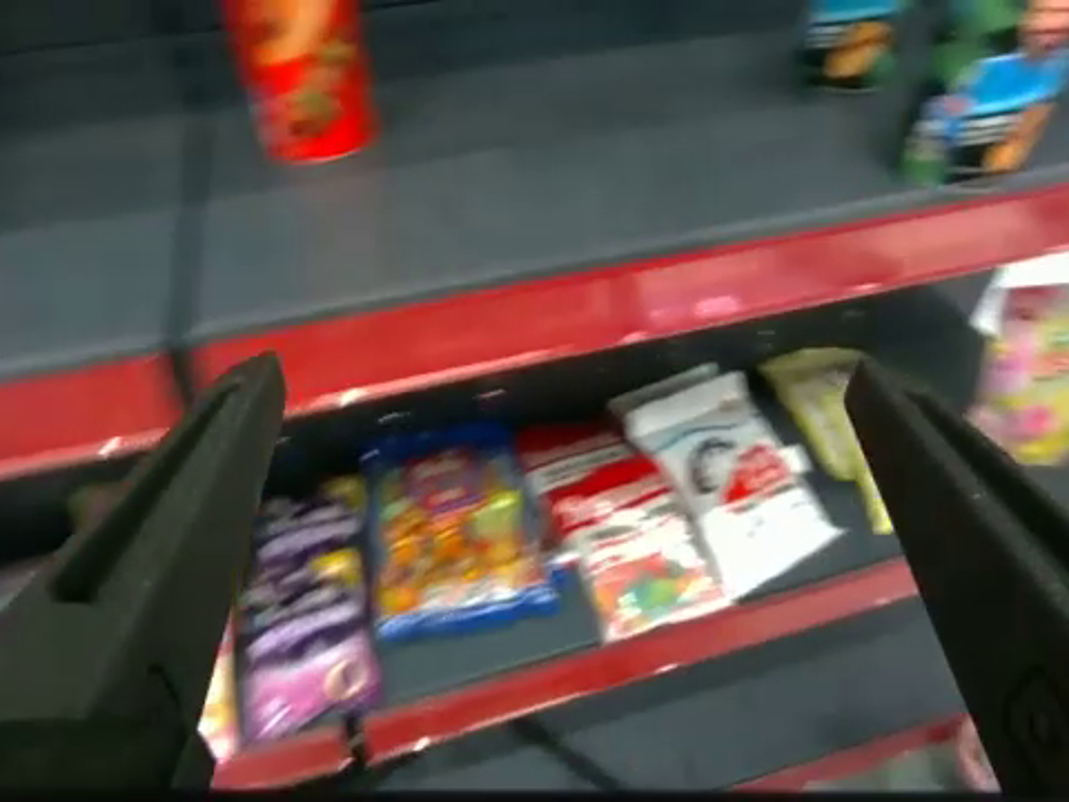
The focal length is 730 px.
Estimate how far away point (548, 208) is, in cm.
40.4
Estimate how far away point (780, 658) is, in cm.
103.2
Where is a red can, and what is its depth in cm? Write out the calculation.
Location: (301, 54)
Opposite edges: (248, 85), (367, 66)
Apparent size = √((367 - 248)² + (85 - 66)²) = 121 px
Real size ≈ 7.2 cm
Distance = focal length × real size / apparent size = 730 × 7.2 / 121 = 43.4 cm
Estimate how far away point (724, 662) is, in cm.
103.0
